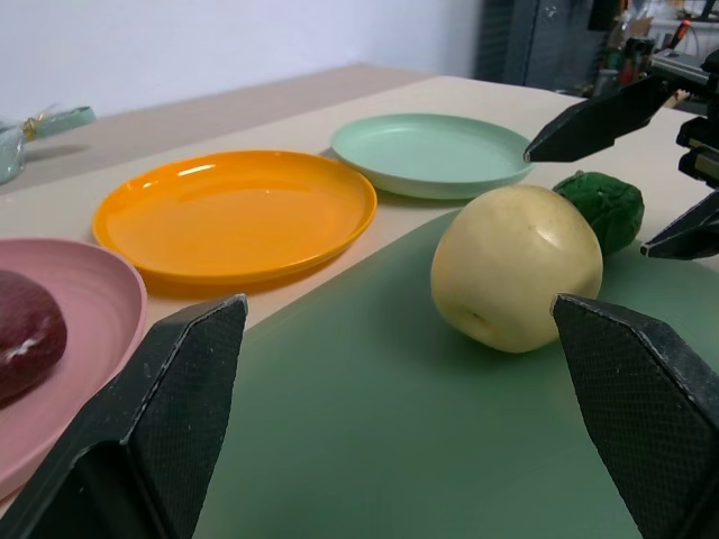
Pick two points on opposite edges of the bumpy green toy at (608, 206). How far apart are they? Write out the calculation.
Physical size: about 5.1 cm
Edges: (581, 171), (633, 238)
Size in pixels = sqrt((633 - 581)^2 + (238 - 171)^2) = 85 px
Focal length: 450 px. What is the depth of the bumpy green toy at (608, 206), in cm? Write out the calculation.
Distance from the camera = focal length * physical size / size in pixels = 450 * 5.1 / 85 = 27.0 cm
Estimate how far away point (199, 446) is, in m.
0.072
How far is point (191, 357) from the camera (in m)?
0.071
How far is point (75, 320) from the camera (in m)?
0.222
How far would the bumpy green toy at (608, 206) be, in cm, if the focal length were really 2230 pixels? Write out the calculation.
Distance from the camera = focal length * physical size / size in pixels = 2230 * 5.1 / 85 = 133.8 cm
